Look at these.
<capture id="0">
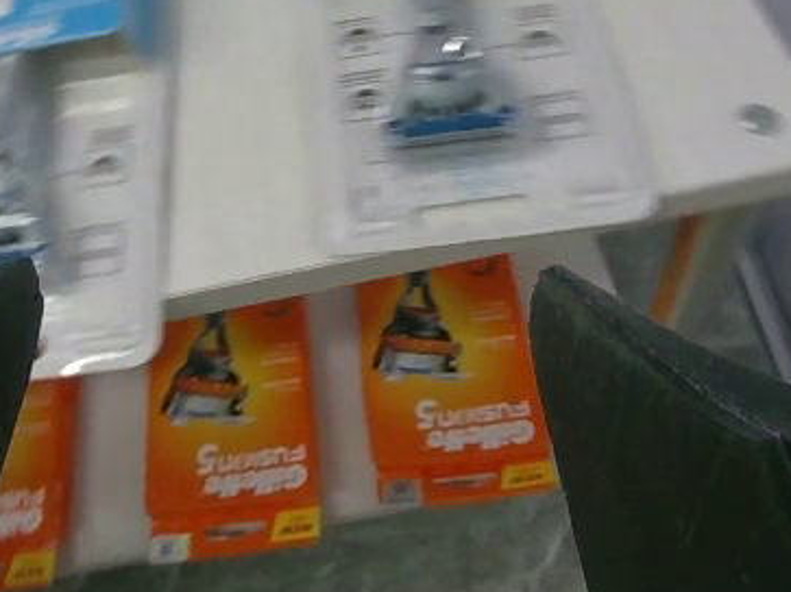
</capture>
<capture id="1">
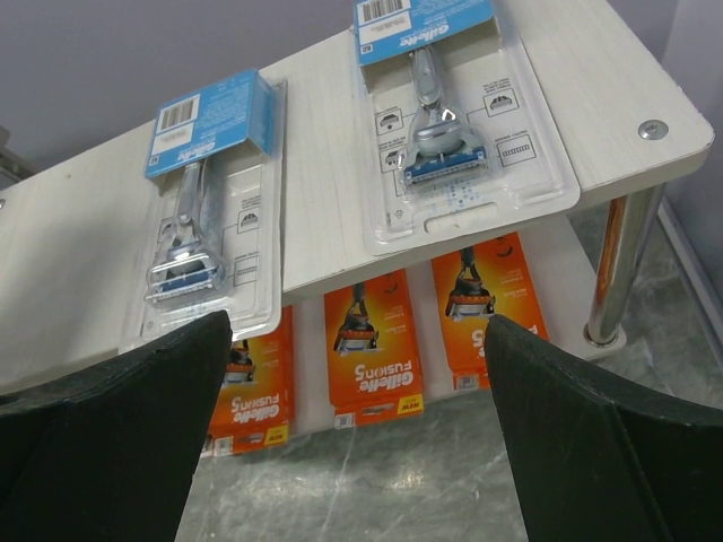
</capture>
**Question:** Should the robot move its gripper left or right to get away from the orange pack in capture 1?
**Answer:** left

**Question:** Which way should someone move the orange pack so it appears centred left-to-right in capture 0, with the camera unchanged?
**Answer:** right

